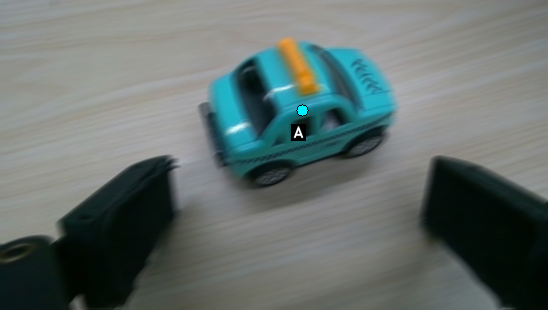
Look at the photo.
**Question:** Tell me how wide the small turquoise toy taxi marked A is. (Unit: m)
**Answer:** 0.041

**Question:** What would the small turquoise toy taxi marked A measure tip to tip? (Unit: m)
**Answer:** 0.065

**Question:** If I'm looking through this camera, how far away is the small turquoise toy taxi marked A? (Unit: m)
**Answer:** 0.083

